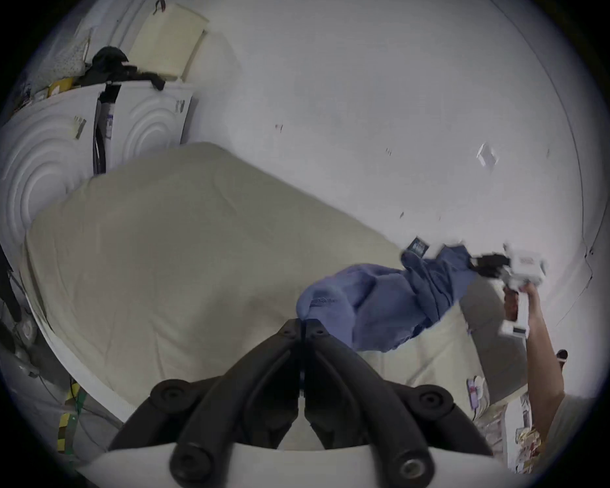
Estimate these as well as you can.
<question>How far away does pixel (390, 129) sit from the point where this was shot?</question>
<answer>approx. 0.880 meters</answer>
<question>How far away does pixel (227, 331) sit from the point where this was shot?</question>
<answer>approx. 0.318 meters</answer>
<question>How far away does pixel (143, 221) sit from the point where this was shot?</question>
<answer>approx. 0.377 meters</answer>
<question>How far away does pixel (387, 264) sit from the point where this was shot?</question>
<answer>approx. 0.896 meters</answer>
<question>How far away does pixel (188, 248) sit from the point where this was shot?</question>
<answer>approx. 0.402 meters</answer>
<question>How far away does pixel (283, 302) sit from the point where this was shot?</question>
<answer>approx. 0.435 meters</answer>
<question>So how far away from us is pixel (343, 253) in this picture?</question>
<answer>approx. 0.745 meters</answer>
